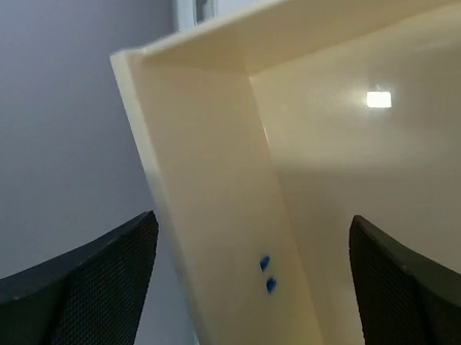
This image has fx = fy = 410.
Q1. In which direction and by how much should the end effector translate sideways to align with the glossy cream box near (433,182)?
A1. Right 2.6 inches

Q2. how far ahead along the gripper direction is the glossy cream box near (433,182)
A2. 0.4 inches

